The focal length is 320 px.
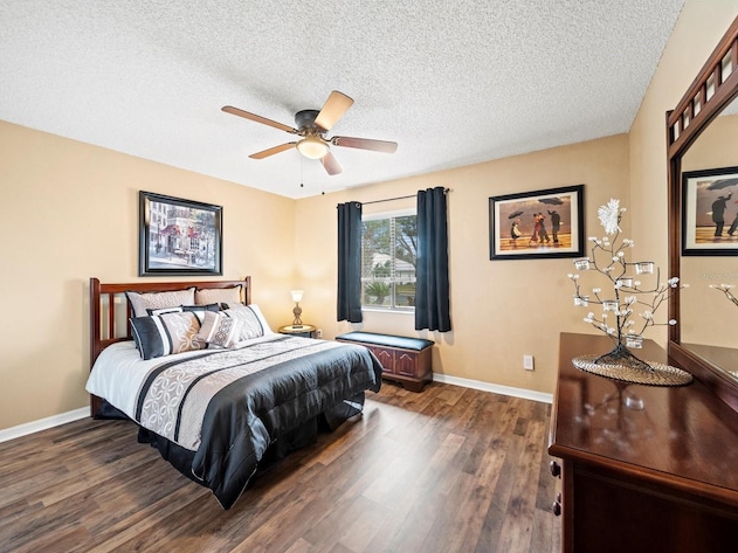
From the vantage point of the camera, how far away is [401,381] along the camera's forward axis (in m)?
3.61

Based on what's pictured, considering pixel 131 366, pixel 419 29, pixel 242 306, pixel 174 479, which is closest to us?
pixel 419 29

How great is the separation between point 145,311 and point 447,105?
124 inches

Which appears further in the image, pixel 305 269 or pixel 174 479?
pixel 305 269

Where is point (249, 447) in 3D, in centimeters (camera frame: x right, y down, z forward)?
(-66, 94, 176)

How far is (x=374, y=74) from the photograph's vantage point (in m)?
1.99

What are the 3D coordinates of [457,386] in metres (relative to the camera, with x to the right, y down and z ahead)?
(1.01, 1.25, 3.62)

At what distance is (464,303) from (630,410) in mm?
2700

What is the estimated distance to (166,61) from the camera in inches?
73.0

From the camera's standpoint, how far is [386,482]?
1.97 metres

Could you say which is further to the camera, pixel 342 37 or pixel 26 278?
pixel 26 278

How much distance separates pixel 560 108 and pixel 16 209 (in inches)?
172

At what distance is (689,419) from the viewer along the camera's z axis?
0.88 metres

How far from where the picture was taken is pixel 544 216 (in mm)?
3143

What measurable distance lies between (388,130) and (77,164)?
2840mm

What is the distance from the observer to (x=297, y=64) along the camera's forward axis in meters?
1.88

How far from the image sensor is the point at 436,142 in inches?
117

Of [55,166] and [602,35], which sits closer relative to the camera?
[602,35]

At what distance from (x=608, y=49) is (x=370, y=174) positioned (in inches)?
99.3

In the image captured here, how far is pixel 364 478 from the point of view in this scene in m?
2.01

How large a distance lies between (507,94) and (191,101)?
223 centimetres

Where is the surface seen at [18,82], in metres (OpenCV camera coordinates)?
(-2.26, -1.25, 2.03)

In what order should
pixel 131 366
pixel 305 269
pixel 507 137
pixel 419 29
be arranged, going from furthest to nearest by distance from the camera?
1. pixel 305 269
2. pixel 507 137
3. pixel 131 366
4. pixel 419 29
